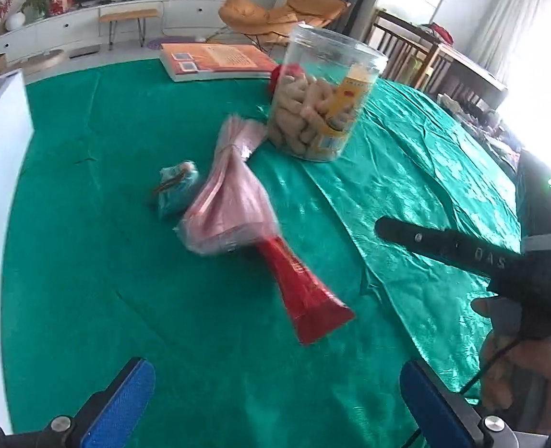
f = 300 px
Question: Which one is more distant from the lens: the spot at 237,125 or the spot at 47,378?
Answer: spot at 237,125

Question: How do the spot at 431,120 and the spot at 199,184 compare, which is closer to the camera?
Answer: spot at 199,184

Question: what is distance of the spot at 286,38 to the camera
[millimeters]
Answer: 1804

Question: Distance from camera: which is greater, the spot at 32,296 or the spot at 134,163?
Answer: spot at 134,163

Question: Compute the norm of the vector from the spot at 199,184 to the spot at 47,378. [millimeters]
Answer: 209

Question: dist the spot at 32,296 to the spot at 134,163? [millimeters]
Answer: 179

